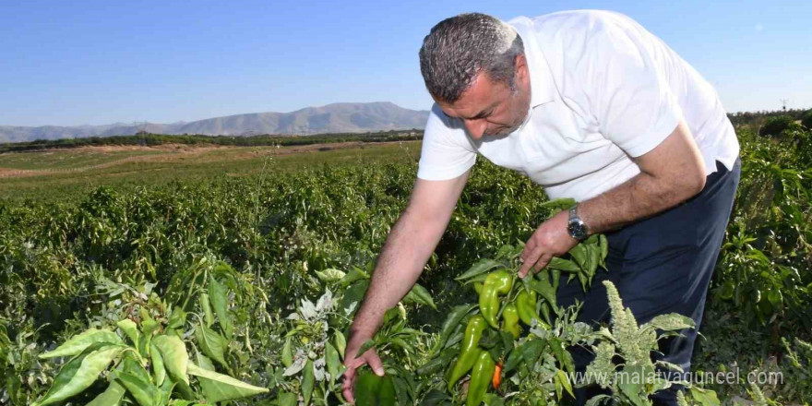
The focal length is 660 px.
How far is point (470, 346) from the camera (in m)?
1.633
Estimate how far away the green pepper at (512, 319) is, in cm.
168.7
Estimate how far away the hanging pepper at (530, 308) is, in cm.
168.9
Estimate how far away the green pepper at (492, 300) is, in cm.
166.7
